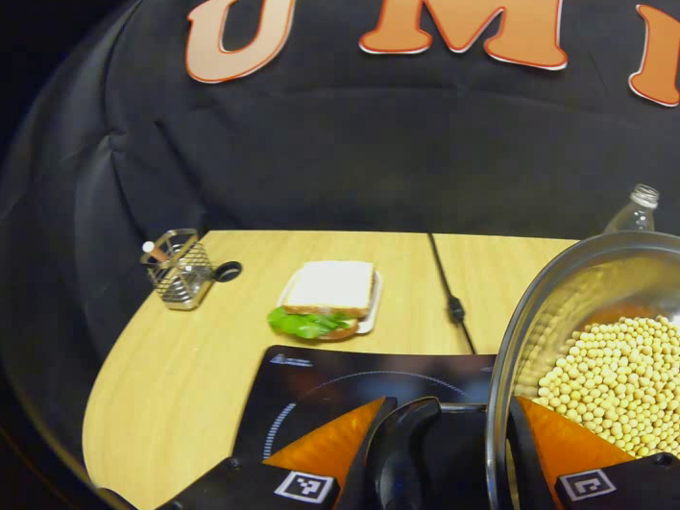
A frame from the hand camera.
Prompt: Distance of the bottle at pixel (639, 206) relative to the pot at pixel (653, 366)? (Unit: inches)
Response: Around 8.1 in

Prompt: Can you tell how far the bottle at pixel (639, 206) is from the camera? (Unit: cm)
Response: Around 20.3 cm

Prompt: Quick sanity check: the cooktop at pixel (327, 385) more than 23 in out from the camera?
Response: No

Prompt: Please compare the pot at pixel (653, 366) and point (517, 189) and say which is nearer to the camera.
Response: The pot at pixel (653, 366)

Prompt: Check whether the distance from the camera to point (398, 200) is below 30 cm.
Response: No

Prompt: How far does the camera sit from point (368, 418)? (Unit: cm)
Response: Around 12.0 cm

